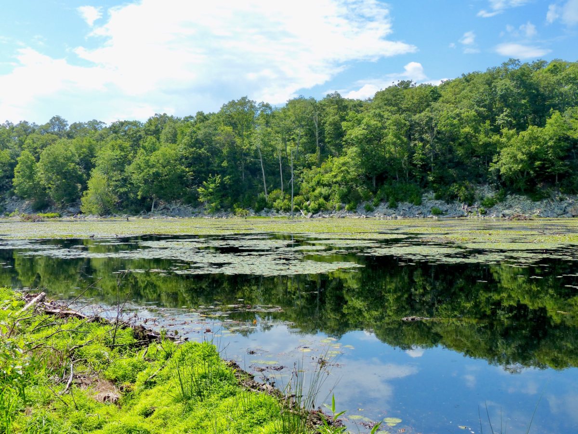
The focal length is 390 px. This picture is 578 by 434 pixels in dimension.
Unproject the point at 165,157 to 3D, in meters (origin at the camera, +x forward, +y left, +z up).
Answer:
(75.31, 23.99, 11.60)

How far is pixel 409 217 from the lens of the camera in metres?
53.7

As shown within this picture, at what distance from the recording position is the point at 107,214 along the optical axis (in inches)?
2874

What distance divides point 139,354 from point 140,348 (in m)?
0.35

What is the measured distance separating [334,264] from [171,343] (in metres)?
9.35

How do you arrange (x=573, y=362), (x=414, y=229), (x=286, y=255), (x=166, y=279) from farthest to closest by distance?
(x=414, y=229)
(x=286, y=255)
(x=166, y=279)
(x=573, y=362)

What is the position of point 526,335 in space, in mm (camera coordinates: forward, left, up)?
(6965, -4286, -2141)

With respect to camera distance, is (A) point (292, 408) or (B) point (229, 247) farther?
(B) point (229, 247)

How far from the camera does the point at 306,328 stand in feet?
25.4

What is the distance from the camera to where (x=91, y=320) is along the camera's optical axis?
7.82 meters

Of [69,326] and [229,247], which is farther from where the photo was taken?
[229,247]

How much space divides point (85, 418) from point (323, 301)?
6.25 meters

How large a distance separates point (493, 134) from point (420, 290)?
55728 mm

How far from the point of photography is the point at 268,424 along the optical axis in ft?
12.7

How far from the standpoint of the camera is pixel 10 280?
12.9 meters

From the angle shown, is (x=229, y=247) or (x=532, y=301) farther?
(x=229, y=247)

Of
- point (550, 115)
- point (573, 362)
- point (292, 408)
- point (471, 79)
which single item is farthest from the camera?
point (471, 79)

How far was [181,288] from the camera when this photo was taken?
453 inches

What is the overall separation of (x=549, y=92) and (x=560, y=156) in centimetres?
1918

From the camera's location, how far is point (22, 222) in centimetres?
5838

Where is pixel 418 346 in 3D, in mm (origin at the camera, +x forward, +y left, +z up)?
(6719, -2249, -2249)

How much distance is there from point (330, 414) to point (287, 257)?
12125mm

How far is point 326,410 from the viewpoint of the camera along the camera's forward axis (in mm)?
4699
